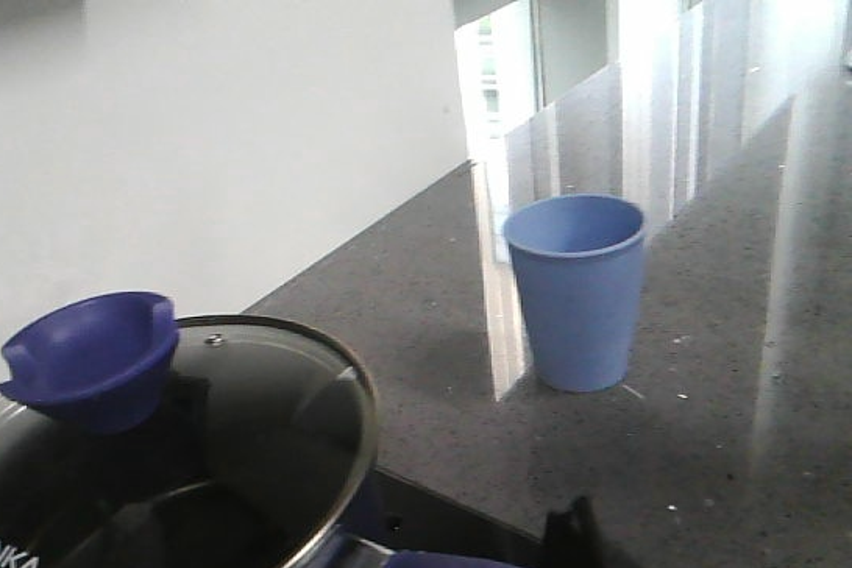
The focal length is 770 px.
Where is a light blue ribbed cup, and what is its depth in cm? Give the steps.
Location: (582, 315)
Edge pixels: (573, 195), (573, 390)
Span in the image = 390 − 195 = 195 px
True span ≈ 12.2 cm
Depth = focal length × true span / span in the image = 770 × 12.2 / 195 = 48.2 cm
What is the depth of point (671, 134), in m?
0.827
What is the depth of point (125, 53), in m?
0.504
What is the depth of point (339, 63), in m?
0.666
